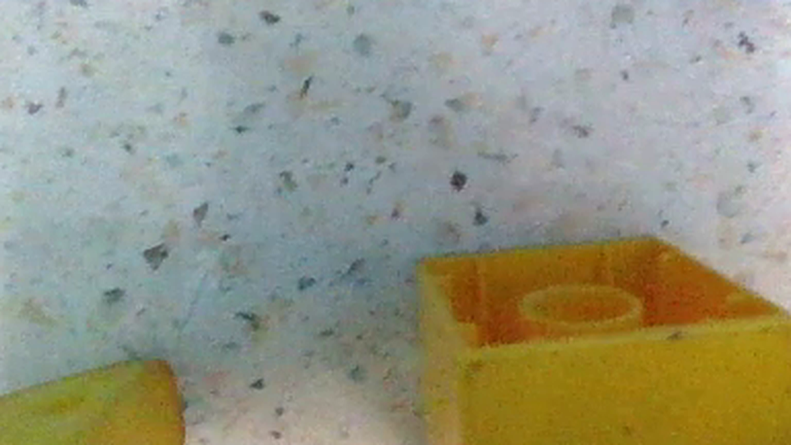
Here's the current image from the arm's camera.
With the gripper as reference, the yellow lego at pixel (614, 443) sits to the right.
